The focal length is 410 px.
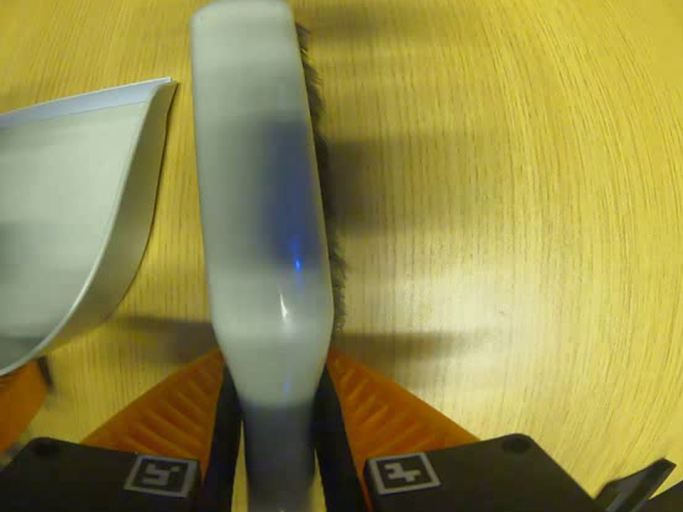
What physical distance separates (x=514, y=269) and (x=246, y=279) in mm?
115

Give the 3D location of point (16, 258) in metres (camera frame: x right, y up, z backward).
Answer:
(-0.171, -0.008, -0.160)

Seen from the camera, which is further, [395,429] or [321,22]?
[321,22]

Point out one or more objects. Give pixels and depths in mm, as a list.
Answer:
- small broom (257, 207): 110 mm

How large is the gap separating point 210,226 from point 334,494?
3.55 inches

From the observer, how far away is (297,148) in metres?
0.115

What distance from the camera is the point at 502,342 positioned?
0.163m

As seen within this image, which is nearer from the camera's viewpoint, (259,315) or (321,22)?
(259,315)

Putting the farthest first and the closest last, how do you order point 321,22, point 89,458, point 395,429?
1. point 321,22
2. point 395,429
3. point 89,458

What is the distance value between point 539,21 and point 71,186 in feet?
0.863

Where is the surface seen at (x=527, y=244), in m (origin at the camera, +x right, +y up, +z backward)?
(0.083, 0.003, -0.161)

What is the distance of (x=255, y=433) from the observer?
0.380ft

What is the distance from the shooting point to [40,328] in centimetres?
16.3

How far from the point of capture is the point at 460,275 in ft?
0.529

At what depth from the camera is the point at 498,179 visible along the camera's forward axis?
0.161 meters

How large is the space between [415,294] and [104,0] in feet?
0.788

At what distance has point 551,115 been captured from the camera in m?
0.159

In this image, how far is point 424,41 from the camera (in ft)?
0.512
